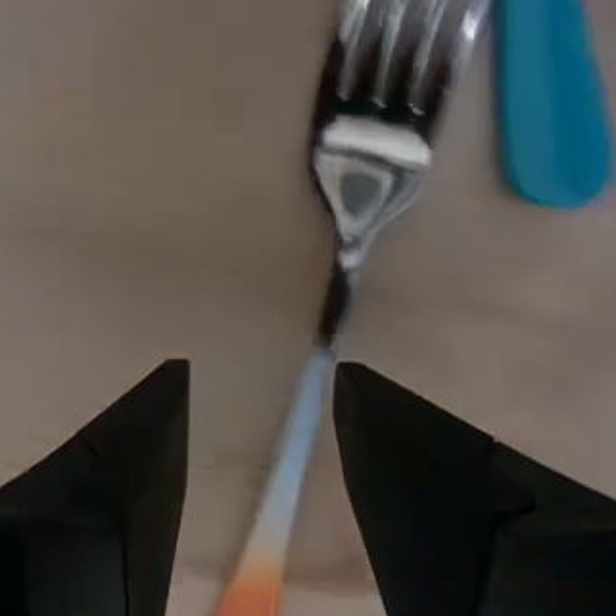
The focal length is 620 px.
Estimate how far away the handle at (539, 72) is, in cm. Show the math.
Physical span ≈ 1.6 cm
Endpoints: (499, 75), (597, 68)
Span in the image = √((597 − 499)² + (75 − 68)²) = 98 px
Depth = focal length × physical span / span in the image = 620 × 1.6 / 98 = 10.1 cm
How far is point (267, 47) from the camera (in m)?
0.104
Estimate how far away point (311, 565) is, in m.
0.139
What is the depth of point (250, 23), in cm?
10.3
